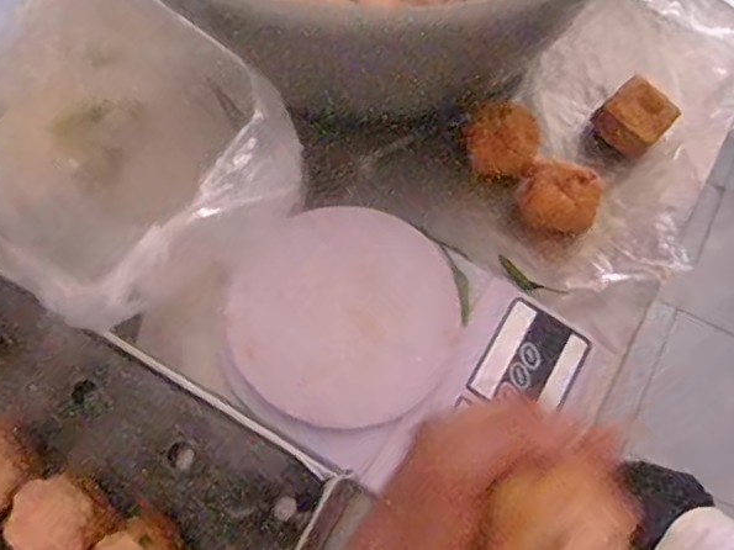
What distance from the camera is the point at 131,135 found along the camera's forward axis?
483 mm

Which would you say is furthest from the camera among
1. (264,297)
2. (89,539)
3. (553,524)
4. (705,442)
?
(705,442)

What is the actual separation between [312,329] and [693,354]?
42.86 inches

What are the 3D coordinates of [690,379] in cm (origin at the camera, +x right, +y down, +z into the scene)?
(59.3, 19.2, 125.9)

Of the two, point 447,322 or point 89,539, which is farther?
point 447,322

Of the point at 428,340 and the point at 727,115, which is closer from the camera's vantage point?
the point at 428,340

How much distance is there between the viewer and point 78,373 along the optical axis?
0.41 meters

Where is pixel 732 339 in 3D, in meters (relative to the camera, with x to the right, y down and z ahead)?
(0.686, 0.122, 1.288)

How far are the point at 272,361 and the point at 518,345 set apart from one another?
0.15 m

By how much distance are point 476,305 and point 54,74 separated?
12.11 inches

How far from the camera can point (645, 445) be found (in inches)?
46.95

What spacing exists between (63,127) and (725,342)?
1230 millimetres

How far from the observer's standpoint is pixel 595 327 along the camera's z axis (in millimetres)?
441

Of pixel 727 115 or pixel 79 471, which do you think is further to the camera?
pixel 727 115

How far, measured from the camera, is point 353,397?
395 mm

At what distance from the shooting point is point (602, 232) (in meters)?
0.46

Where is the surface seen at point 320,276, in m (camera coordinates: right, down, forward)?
(-0.028, 0.001, 0.406)

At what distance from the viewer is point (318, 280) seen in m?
0.41

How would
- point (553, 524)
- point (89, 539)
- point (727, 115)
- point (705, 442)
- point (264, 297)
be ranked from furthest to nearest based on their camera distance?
point (705, 442), point (727, 115), point (264, 297), point (89, 539), point (553, 524)

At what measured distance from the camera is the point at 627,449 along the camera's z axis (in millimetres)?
1179

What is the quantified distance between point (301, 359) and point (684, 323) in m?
1.10

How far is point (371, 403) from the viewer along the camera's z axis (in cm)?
39.4

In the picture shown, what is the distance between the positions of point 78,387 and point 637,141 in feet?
1.30
